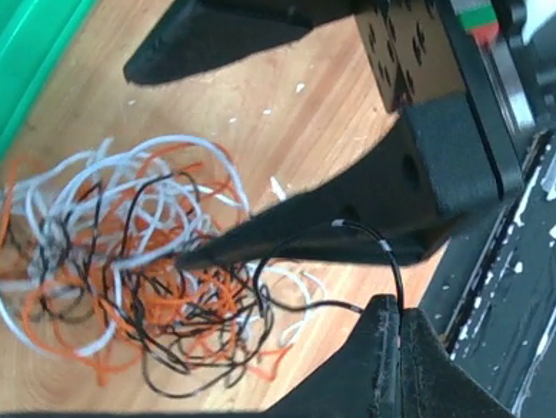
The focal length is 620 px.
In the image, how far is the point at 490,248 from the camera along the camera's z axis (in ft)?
1.38

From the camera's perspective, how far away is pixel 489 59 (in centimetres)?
11.2

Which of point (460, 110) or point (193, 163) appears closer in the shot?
point (460, 110)

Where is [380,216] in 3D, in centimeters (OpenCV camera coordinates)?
(2.3, 0.2, 13.6)

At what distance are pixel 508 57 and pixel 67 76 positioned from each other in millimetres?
286

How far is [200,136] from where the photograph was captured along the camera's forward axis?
1.206 ft

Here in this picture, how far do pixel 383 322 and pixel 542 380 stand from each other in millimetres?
354

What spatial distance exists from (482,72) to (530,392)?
0.37 meters

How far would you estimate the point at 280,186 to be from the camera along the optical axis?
37.8 centimetres

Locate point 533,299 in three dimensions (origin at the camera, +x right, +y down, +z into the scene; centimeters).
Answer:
(18.4, 6.5, 41.9)

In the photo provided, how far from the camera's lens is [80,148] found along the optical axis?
351 millimetres

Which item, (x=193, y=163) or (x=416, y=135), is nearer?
(x=416, y=135)

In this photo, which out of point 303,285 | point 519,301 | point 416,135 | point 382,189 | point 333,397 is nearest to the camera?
point 333,397

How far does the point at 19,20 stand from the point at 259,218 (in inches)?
7.58

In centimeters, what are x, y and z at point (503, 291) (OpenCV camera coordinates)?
(15.9, 5.8, 41.5)

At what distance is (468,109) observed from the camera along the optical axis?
0.359ft

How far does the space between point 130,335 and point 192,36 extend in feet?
0.65

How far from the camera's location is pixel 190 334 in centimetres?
35.3

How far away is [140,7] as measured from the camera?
0.36 meters

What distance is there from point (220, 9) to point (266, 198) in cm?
19.0

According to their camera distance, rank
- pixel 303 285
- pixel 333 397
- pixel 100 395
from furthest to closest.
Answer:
pixel 303 285 > pixel 100 395 > pixel 333 397

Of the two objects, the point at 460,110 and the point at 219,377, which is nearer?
the point at 460,110

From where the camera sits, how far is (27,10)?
30.6 centimetres
